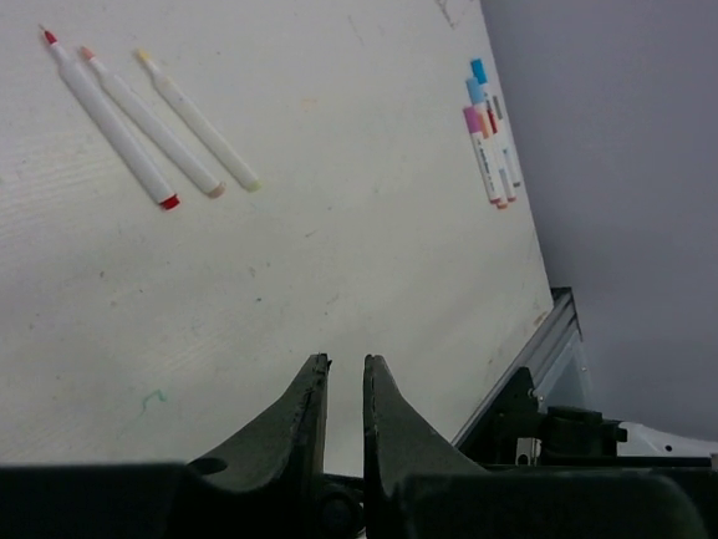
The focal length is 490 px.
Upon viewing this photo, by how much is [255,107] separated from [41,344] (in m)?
0.212

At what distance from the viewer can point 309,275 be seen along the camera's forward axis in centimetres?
39.4

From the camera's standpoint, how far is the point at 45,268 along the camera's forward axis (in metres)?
0.265

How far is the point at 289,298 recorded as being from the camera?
37.8 centimetres

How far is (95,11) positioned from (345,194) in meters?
0.215

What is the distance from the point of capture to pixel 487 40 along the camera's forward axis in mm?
622

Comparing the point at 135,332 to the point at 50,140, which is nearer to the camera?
the point at 50,140

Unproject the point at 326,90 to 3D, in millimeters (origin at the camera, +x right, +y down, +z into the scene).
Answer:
(-27, -153, 417)

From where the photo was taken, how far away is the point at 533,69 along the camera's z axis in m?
0.649

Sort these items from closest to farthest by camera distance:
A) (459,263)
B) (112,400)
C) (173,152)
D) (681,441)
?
1. (112,400)
2. (173,152)
3. (681,441)
4. (459,263)

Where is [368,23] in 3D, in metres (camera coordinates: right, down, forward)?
(0.010, -0.233, 0.460)

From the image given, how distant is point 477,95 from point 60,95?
0.453 metres

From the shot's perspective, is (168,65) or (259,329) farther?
(259,329)

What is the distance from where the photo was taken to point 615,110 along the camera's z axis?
60.9 centimetres

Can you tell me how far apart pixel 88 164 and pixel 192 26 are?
0.123 m

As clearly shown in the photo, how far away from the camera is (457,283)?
542 millimetres

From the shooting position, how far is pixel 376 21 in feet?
1.534

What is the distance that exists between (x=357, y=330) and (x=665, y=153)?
0.468 m

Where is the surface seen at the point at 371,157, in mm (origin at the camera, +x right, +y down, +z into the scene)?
(12, -104, 453)

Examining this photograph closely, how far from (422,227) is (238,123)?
8.75 inches

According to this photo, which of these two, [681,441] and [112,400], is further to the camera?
[681,441]

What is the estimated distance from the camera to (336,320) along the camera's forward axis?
0.412 metres

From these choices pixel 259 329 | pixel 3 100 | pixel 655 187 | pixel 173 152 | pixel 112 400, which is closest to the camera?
pixel 3 100
